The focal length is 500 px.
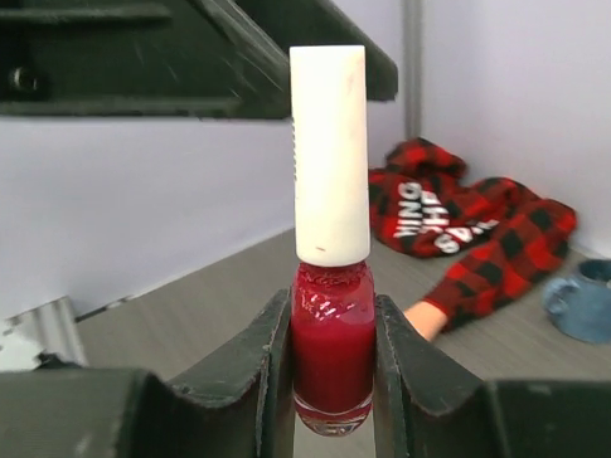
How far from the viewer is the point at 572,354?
58.6 centimetres

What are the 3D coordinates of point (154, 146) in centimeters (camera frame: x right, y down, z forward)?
(-23.4, -12.8, 79.3)

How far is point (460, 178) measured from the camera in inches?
36.81

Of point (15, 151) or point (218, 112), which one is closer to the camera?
point (218, 112)

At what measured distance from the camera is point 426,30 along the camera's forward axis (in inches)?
35.68

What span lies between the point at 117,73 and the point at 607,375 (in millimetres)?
627

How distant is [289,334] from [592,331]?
1.997 feet

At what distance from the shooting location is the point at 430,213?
80.8 cm

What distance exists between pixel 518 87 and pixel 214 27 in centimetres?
77.8

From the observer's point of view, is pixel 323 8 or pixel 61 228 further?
pixel 61 228

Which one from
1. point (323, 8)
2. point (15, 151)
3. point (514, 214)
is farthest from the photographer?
point (514, 214)

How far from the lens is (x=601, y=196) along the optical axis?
28.13 inches

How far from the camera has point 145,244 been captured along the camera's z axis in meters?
0.86

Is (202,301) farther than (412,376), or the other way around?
(202,301)

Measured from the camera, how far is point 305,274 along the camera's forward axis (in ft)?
0.37

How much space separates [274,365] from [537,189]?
0.84 m

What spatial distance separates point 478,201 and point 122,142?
1.851ft

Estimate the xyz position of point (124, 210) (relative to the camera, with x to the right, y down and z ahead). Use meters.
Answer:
(-0.289, -0.029, 0.814)

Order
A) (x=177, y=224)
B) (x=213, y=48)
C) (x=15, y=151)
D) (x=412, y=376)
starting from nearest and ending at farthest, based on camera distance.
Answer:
(x=412, y=376)
(x=213, y=48)
(x=15, y=151)
(x=177, y=224)

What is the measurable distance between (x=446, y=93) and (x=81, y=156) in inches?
25.10

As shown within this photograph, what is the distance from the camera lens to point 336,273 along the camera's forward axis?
0.11m

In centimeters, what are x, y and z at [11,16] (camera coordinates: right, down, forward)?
(-7.3, -5.3, 13.0)

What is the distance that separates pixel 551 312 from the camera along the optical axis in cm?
61.6
